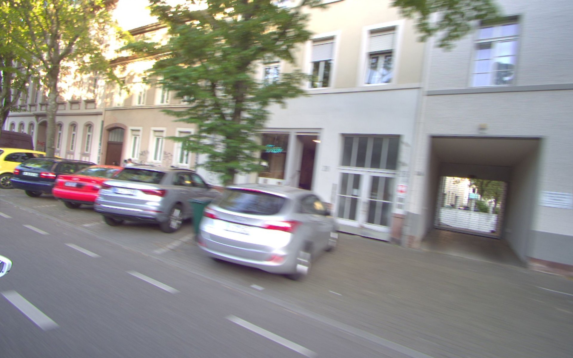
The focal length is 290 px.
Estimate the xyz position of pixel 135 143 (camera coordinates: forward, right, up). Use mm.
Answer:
(17983, -9317, 2547)

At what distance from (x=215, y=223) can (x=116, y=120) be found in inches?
683

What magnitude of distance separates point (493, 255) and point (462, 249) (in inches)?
34.7

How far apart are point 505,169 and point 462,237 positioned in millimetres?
4123

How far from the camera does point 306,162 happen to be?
17.2 metres

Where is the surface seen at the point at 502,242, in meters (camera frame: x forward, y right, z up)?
(12.08, 8.79, -2.20)

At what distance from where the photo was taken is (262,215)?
452cm

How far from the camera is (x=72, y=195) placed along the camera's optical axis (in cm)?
830

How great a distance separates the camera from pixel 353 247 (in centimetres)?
833

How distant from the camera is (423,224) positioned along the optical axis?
37.3ft

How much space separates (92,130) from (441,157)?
21.4m

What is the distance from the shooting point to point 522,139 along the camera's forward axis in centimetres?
818

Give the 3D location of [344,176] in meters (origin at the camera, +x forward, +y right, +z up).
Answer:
(11.85, 2.27, 0.42)

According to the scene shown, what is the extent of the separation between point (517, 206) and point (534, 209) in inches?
146

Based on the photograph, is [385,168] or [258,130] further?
[385,168]

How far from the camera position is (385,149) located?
10.1 m

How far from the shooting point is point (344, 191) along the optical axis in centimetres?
1207

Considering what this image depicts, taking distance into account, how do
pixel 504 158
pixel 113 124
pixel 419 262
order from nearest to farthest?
pixel 419 262, pixel 504 158, pixel 113 124

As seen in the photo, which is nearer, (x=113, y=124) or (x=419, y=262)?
(x=419, y=262)

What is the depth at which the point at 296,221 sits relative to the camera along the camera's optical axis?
15.2 ft

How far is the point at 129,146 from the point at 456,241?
58.2 feet

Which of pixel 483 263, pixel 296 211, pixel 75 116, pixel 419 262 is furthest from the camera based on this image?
pixel 75 116

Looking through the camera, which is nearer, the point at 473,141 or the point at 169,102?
the point at 473,141
